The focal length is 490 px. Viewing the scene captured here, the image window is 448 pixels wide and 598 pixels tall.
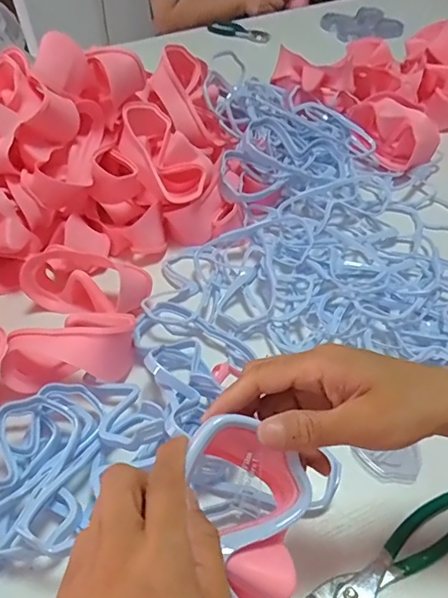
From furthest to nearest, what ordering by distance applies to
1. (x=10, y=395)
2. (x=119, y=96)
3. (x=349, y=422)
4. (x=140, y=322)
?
1. (x=119, y=96)
2. (x=140, y=322)
3. (x=10, y=395)
4. (x=349, y=422)

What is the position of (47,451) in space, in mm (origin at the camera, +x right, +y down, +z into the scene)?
(-166, 145, 456)

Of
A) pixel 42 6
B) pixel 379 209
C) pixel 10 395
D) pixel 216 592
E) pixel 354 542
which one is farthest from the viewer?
pixel 42 6

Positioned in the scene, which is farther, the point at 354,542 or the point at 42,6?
the point at 42,6

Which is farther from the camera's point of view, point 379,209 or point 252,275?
point 379,209

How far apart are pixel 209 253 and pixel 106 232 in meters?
0.14

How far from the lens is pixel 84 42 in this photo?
200.1cm

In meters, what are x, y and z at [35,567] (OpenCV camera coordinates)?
(-0.160, 0.229, 0.403)

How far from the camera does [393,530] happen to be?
0.42 m

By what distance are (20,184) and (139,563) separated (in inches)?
20.99

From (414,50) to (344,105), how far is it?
232 millimetres

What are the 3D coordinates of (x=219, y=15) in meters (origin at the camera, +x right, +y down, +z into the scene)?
(-0.012, -0.758, 1.423)

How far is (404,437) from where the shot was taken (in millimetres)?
252

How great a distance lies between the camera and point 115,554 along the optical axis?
8.08 inches

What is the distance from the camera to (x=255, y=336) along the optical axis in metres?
0.57

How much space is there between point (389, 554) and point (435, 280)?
0.32 m

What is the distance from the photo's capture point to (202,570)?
0.709ft

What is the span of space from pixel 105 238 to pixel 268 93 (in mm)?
369

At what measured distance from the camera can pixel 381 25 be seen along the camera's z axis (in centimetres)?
117.9

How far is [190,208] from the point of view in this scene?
0.65m

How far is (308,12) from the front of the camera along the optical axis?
4.024 feet

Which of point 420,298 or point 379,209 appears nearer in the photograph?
point 420,298

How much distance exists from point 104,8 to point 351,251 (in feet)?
5.59
